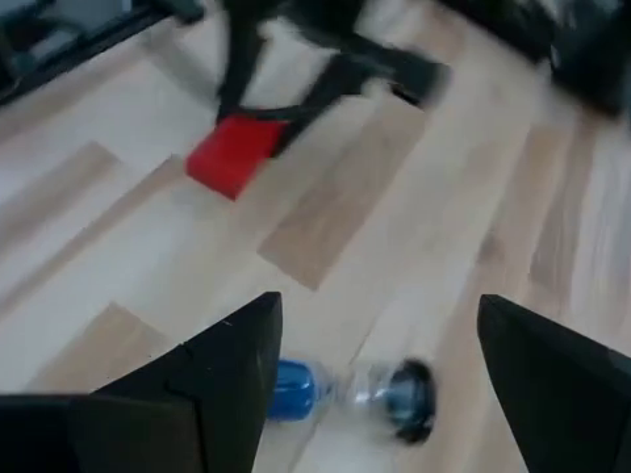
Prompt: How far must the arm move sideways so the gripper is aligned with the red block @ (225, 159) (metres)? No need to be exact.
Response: Left 0.08 metres

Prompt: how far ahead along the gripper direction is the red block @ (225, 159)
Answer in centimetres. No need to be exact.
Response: 15 centimetres

